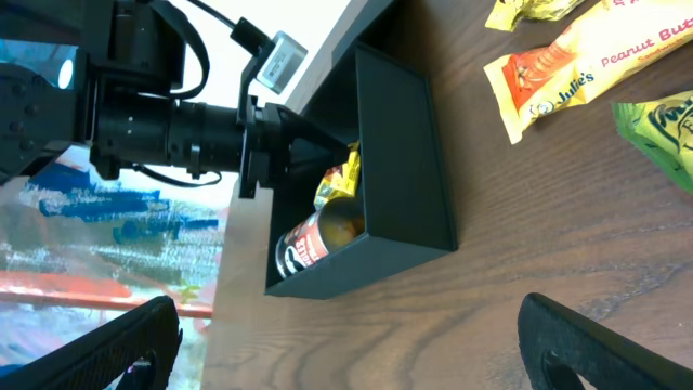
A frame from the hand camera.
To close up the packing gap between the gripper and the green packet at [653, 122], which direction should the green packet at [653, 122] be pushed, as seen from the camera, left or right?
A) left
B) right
A) left

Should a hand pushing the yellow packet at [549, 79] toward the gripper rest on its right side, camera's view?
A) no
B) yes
B) yes

